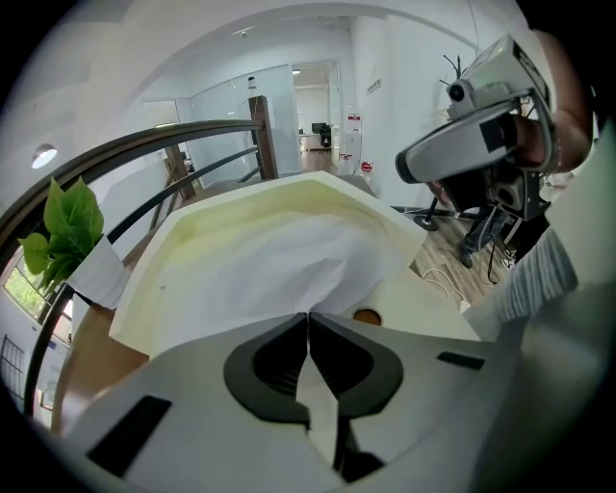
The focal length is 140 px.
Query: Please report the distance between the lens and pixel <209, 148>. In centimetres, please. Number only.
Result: 252.1
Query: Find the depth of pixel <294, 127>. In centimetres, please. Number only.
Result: 251.9
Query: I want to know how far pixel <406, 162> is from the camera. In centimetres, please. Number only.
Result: 7.5
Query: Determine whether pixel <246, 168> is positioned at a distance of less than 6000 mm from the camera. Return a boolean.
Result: true
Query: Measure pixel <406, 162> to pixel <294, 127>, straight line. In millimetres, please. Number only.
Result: 3425
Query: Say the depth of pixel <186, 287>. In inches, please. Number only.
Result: 6.0
